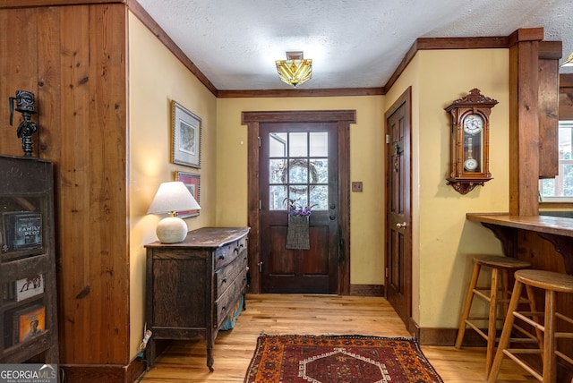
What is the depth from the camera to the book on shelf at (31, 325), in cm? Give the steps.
Opposite edges: (43, 306), (14, 341)
True span parallel to the image plane ≈ 23.6 cm
Span in pixels = √((43 − 14)² + (341 − 306)²) = 45 px
Focal length ≈ 300 px
Depth = focal length × true span ÷ span in pixels = 300 × 23.6 ÷ 45 = 157.3 cm
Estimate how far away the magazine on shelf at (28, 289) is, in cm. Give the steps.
Opposite edges: (15, 292), (44, 284)
True span parallel to the image plane ≈ 15.5 cm
Span in pixels = √((44 − 15)² + (292 − 284)²) = 30 px
Depth = focal length × true span ÷ span in pixels = 300 × 15.5 ÷ 30 = 155.0 cm
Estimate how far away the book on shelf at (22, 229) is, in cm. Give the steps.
Opposite edges: (22, 211), (22, 250)
True span parallel to the image plane ≈ 20.2 cm
Span in pixels = 250 − 211 = 39 px
Depth = focal length × true span ÷ span in pixels = 300 × 20.2 ÷ 39 = 155.4 cm
